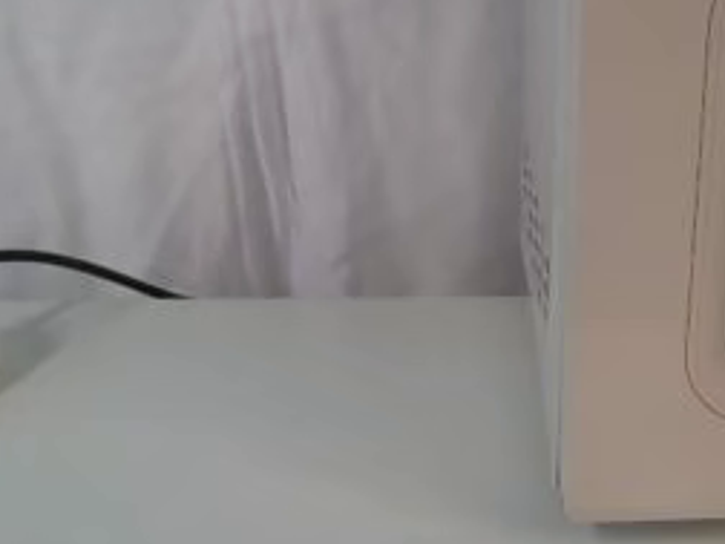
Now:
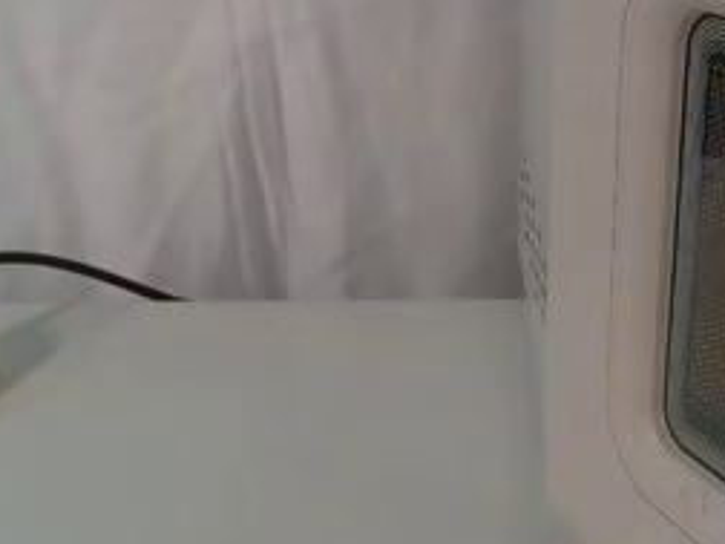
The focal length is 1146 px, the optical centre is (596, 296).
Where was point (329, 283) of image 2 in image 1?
[331, 280]
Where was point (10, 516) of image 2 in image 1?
[13, 512]
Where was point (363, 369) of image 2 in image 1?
[367, 366]
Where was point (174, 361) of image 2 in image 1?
[177, 358]
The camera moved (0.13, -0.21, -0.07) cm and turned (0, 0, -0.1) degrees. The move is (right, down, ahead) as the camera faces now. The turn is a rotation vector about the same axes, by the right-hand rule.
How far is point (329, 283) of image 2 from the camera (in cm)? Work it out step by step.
In image 1: (331, 280)
Lens distortion: small
Corrected for the turn = (331, 280) rotated by (0, 0, 0.1) degrees = (331, 280)
Parallax in y = 280 - 283 = -3 px, too small to triangulate
Depth ≈ 68.2 cm
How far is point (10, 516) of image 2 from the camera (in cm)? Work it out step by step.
In image 1: (13, 512)
Lens distortion: small
Corrected for the turn = (13, 512) rotated by (0, 0, 0.1) degrees = (13, 511)
Parallax in y = 511 - 516 = -5 px, too small to triangulate
Depth ≈ 41.3 cm
